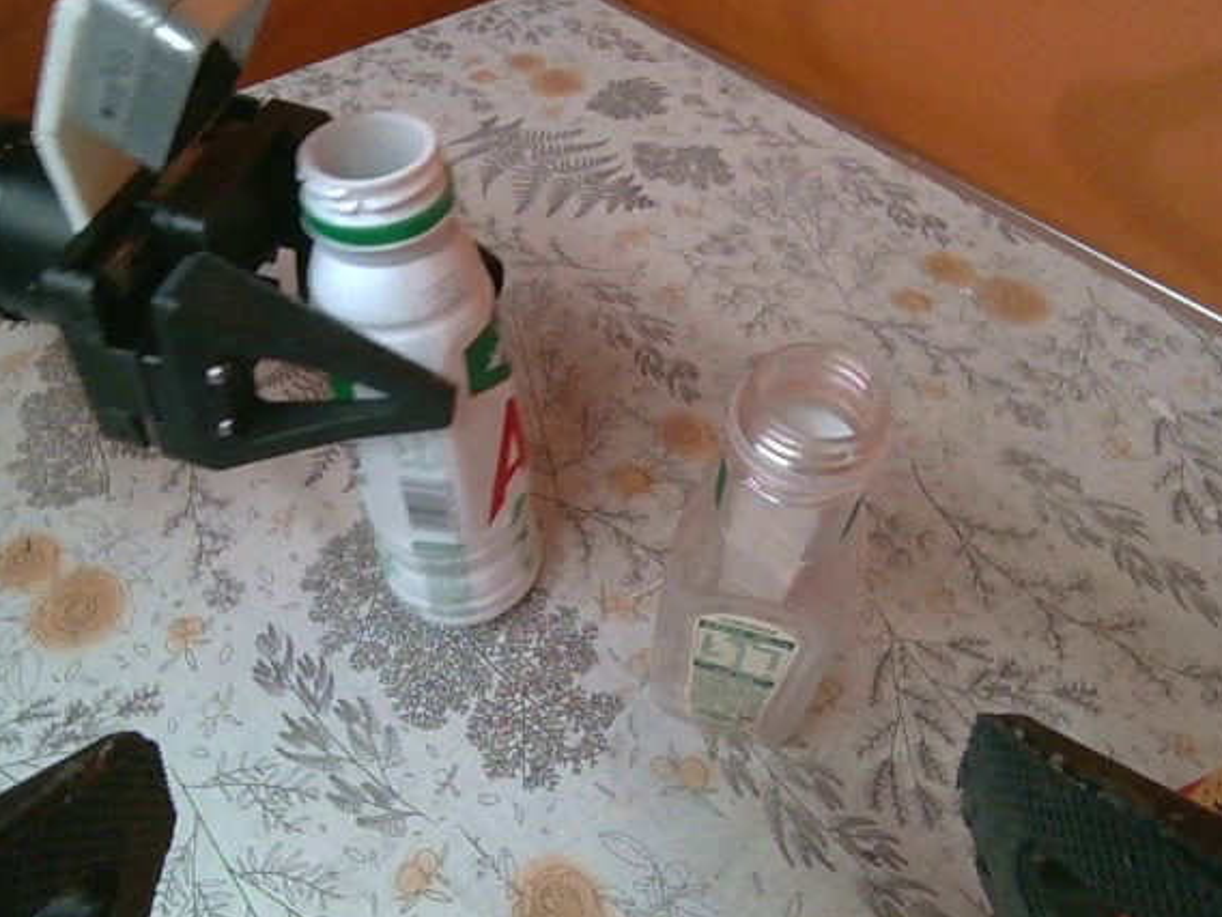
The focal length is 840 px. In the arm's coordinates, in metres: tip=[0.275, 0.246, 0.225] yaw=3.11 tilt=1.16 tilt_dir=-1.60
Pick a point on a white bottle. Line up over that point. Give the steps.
White bottle: pixel (444, 511)
Where the gripper would land: below the image
Offset right in the image ≈ -0.040 m
Offset up in the image ≈ 0.139 m
Image right, in the arm's axes = (cos(yaw), sin(yaw)) = (cos(3.11), sin(3.11)) = (-1.000, 0.032)
Image up, in the arm's axes = (-sin(yaw), cos(yaw)) = (-0.032, -1.000)
Move = offset right * image right + offset up * image up = -0.040 * (-1.000, 0.032) + 0.139 * (-0.032, -1.000) = (0.036, -0.140) m
Goal = tip + move = (0.275, 0.246) + (0.036, -0.140) = (0.311, 0.106) m
Distance to move = sqrt(0.036^2 + (-0.140)^2) = 0.145 m
Lined up to begin with (within 0.02 m)? 0.145 >= 0.02, so no
